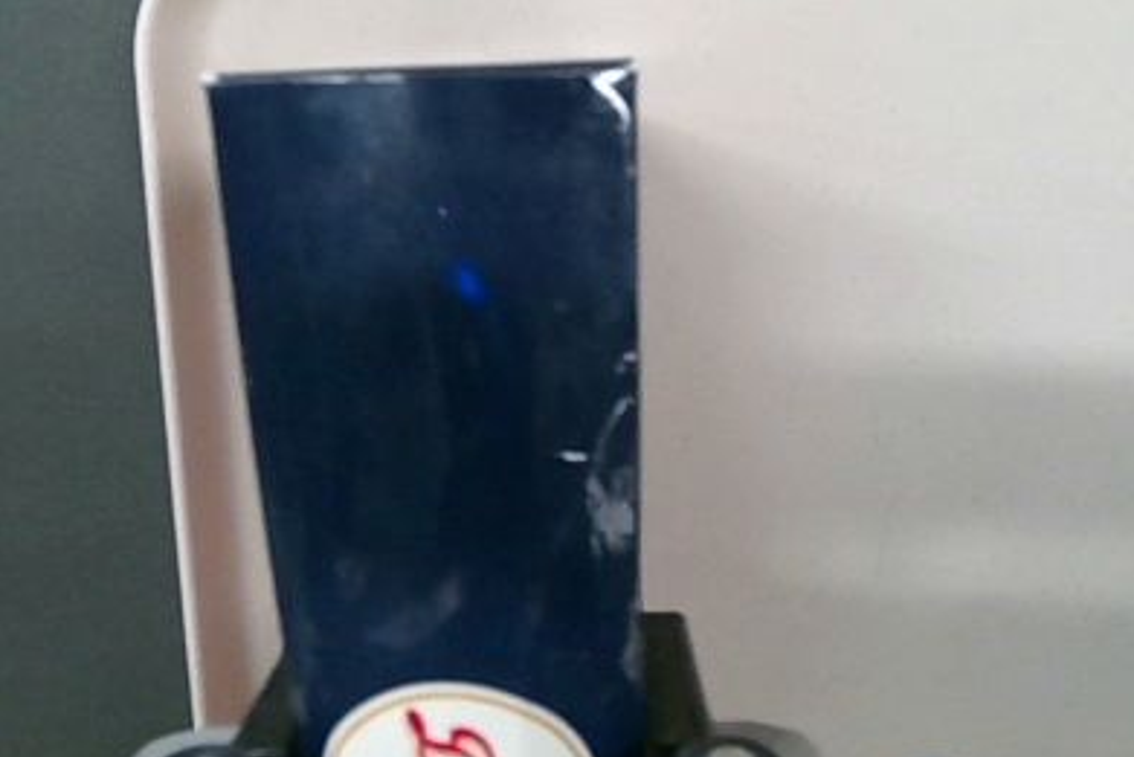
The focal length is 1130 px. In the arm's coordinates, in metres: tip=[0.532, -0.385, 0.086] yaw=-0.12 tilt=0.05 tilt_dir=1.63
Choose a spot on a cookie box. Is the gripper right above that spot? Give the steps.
Cookie box: at (424, 393)
Where the gripper would land: (478, 650)
Offset right in the picture ≈ -0.001 m
Offset up in the picture ≈ 0.048 m
Picture right, in the arm's axes = (cos(yaw), sin(yaw)) = (cos(-0.12), sin(-0.12)) = (0.993, -0.120)
Picture up, in the arm's axes = (-sin(yaw), cos(yaw)) = (0.120, 0.993)
Move = offset right × picture right + offset up × picture up = -0.001 × (0.993, -0.120) + 0.048 × (0.120, 0.993) = (0.005, 0.048) m
Target = tip + move = (0.532, -0.385) + (0.005, 0.048) = (0.537, -0.337) m
Distance to move = √(0.005² + 0.048²) = 0.048 m
Lined up (within 0.02 m)? 0.048 ≥ 0.02, so no
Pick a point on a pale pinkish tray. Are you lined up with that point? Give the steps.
Pale pinkish tray: at (1019, 305)
Where the gripper would land: (478, 650)
Offset right in the picture ≈ 0.101 m
Offset up in the picture ≈ 0.041 m
Picture right, in the arm's axes = (cos(yaw), sin(yaw)) = (cos(-0.12), sin(-0.12)) = (0.993, -0.120)
Picture up, in the arm's axes = (-sin(yaw), cos(yaw)) = (0.120, 0.993)
Move = offset right × picture right + offset up × picture up = 0.101 × (0.993, -0.120) + 0.041 × (0.120, 0.993) = (0.105, 0.029) m
Target = tip + move = (0.532, -0.385) + (0.105, 0.029) = (0.637, -0.356) m
Distance to move = √(0.105² + 0.029²) = 0.109 m
Lined up (within 0.02 m)? 0.109 ≥ 0.02, so no
